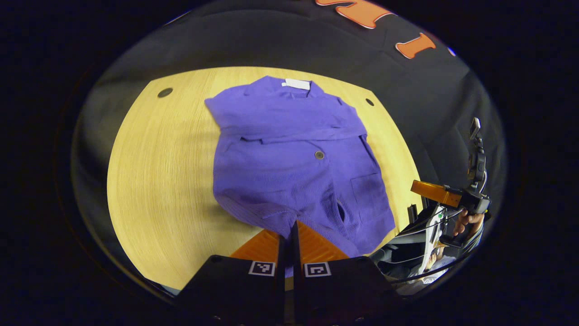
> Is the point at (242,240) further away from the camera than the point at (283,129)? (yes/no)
no
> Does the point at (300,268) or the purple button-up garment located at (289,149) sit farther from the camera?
the purple button-up garment located at (289,149)
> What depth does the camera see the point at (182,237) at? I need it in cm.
~19.8 centimeters
